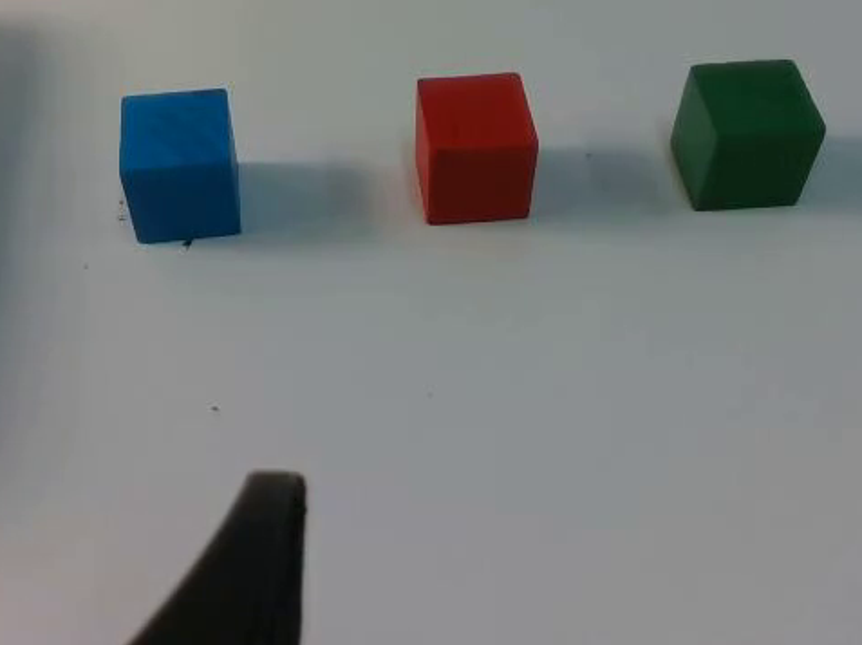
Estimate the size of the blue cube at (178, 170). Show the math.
True span ≈ 6.8 cm
Opposite edges: (172, 93), (184, 243)
Apparent span = √((184 - 172)² + (243 - 93)²) = 150 px
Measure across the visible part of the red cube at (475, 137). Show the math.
True span ≈ 6.6 cm
Opposite edges: (471, 75), (481, 221)
Apparent span = √((481 - 471)² + (221 - 75)²) = 146 px
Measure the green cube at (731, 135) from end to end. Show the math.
True span ≈ 7.4 cm
Opposite edges: (670, 139), (824, 130)
Apparent span = √((824 - 670)² + (139 - 130)²) = 154 px
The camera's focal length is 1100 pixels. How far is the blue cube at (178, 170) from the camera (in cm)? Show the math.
Distance = focal length · true span / apparent span = 1100 · 6.8 / 150 = 49.9 cm
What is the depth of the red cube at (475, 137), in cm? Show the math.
Distance = focal length · true span / apparent span = 1100 · 6.6 / 146 = 49.7 cm
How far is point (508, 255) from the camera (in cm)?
49.6
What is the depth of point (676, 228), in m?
0.504
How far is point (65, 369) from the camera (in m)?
0.462
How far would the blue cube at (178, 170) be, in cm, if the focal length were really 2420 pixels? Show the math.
Distance = focal length · true span / apparent span = 2420 · 6.8 / 150 = 109.7 cm
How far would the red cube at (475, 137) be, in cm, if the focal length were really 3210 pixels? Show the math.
Distance = focal length · true span / apparent span = 3210 · 6.6 / 146 = 145.1 cm
